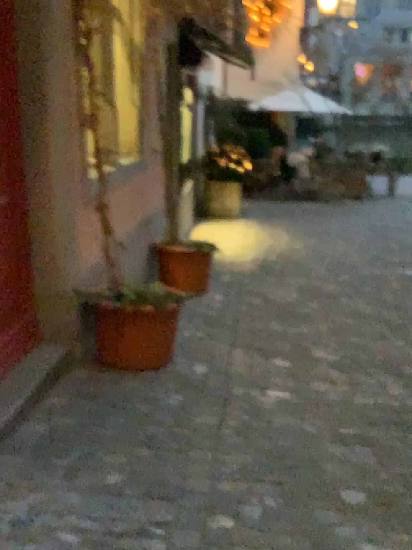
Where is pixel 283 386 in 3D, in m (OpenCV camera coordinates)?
(0.39, 0.56, 3.39)

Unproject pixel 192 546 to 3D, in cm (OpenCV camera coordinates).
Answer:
(-4, 82, 201)

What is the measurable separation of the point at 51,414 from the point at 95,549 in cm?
101

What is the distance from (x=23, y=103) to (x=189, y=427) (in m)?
1.68

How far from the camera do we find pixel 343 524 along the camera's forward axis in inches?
85.1

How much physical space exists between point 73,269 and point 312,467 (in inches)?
65.3

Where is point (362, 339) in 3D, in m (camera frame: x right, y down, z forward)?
(0.99, 0.41, 4.25)

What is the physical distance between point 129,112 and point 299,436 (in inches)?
114

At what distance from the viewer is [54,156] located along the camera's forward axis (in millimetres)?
3300

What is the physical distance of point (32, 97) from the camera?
3194 mm

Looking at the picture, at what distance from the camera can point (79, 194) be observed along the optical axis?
3.52 m

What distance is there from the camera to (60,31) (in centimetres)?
321

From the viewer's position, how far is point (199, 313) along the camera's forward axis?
4.66m

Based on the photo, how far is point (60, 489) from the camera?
7.58 feet

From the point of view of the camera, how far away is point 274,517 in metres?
2.18

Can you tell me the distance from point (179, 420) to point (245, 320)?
1.72 meters

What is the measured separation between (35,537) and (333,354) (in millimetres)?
2289

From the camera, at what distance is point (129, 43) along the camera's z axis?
4.66m
